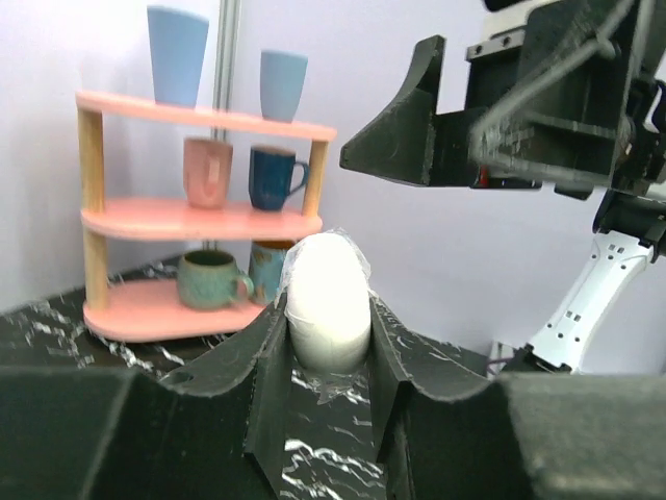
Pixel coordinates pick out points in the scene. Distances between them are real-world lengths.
How far is point <69, 92> from point <20, 188>? Reply in plain English.
=> distance from point <69, 92> to point <20, 188> is roughly 6.7 inches
how far away is point <272, 103> from the camera in this shot
Reply in plain English.
=> Measured from the camera, point <272, 103> is 26.9 inches away.
If I drew a straight line from point <97, 38> to point <58, 296>, how long would it be? Reply in plain English.
=> The vector from point <97, 38> to point <58, 296> has a length of 17.7 inches.
What distance separates point <58, 296> from the camera? Reply in plain English.
=> The camera sees point <58, 296> at a depth of 28.6 inches.
